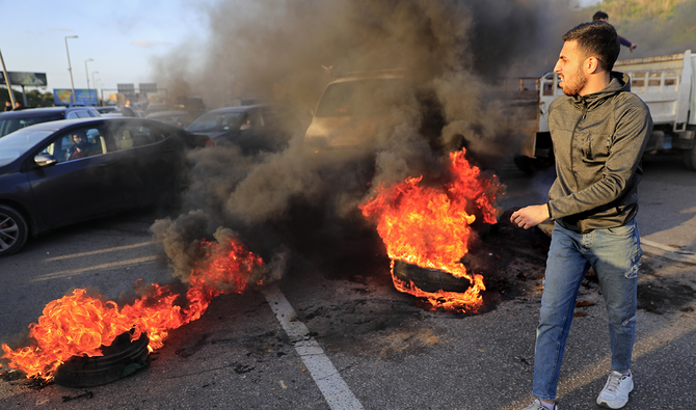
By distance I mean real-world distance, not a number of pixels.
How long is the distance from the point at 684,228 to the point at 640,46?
26.5m

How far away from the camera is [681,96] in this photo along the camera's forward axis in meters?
8.70

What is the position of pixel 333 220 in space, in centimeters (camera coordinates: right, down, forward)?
(-17, 19, 525)

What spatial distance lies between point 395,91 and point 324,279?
3.06m

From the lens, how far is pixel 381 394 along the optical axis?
2602 mm

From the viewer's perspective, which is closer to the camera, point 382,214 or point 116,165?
point 382,214

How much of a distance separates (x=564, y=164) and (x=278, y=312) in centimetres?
250

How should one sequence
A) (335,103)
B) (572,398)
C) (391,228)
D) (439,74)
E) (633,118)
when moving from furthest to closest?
(335,103)
(439,74)
(391,228)
(572,398)
(633,118)

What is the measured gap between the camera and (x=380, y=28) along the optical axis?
668cm

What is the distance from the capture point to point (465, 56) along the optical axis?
20.2ft

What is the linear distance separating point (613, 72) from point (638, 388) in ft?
5.93

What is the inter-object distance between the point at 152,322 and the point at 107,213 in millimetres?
3964

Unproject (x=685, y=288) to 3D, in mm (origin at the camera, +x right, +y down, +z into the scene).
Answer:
(3002, 740, 3900)

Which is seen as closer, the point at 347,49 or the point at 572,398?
the point at 572,398

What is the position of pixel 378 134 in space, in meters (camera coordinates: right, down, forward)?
(0.40, -0.92, 5.71)

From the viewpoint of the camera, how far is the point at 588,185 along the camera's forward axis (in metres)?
2.20

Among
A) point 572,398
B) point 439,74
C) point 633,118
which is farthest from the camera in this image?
point 439,74

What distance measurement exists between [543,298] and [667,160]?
37.4 feet

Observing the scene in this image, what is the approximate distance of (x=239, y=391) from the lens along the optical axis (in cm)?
268

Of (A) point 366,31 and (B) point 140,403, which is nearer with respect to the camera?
(B) point 140,403

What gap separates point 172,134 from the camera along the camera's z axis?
785 centimetres

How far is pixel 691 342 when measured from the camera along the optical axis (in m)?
3.01

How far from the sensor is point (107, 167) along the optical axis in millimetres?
6500
